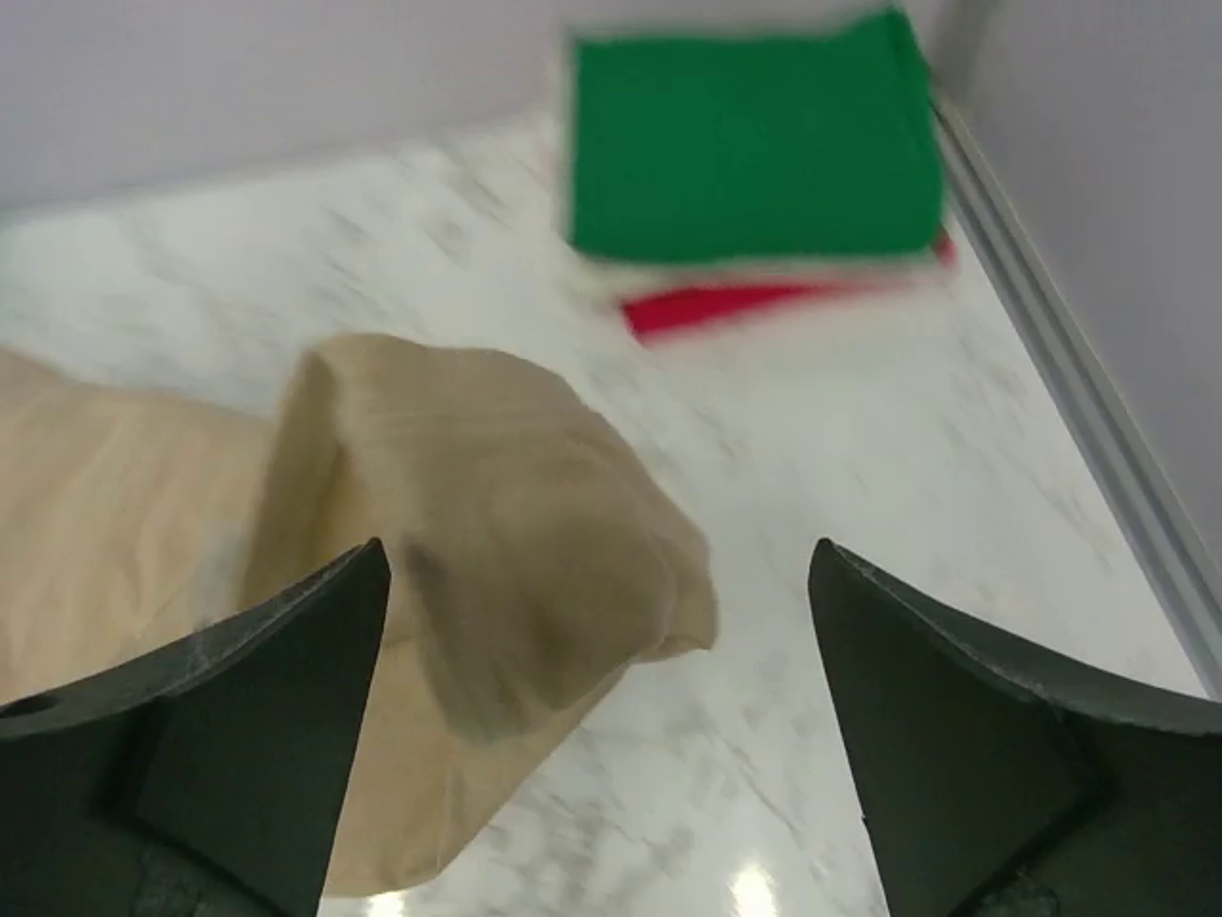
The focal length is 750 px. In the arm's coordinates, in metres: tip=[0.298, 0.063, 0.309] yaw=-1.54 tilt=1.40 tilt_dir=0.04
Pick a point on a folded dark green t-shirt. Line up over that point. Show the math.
Folded dark green t-shirt: pixel (755, 144)
Going straight down, the gripper lands at: (659, 772)
Error right in the picture ≈ 0.082 m
Error up in the picture ≈ 0.351 m
Picture right, in the arm's axes = (cos(yaw), sin(yaw)) = (cos(-1.54), sin(-1.54)) = (0.031, -1.000)
Picture up, in the arm's axes = (-sin(yaw), cos(yaw)) = (1.000, 0.031)
Move = error right * picture right + error up * picture up = 0.082 * (0.031, -1.000) + 0.351 * (1.000, 0.031) = (0.354, -0.071) m
New position = tip + move = (0.298, 0.063) + (0.354, -0.071) = (0.652, -0.008) m
Distance to move = sqrt(0.354^2 + (-0.071)^2) = 0.361 m
Lined up before moving (within 0.02 m)? 0.361 >= 0.02, so no
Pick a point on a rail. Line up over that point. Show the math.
Rail: pixel (1089, 440)
Going straight down, the gripper lands at: (659, 772)
Error right in the picture ≈ 0.274 m
Error up in the picture ≈ 0.181 m
Picture right, in the arm's axes = (cos(yaw), sin(yaw)) = (cos(-1.54), sin(-1.54)) = (0.031, -1.000)
Picture up, in the arm's axes = (-sin(yaw), cos(yaw)) = (1.000, 0.031)
Move = error right * picture right + error up * picture up = 0.274 * (0.031, -1.000) + 0.181 * (1.000, 0.031) = (0.189, -0.268) m
New position = tip + move = (0.298, 0.063) + (0.189, -0.268) = (0.487, -0.205) m
Distance to move = sqrt(0.189^2 + (-0.268)^2) = 0.328 m
Lined up before moving (within 0.02 m)? 0.328 >= 0.02, so no
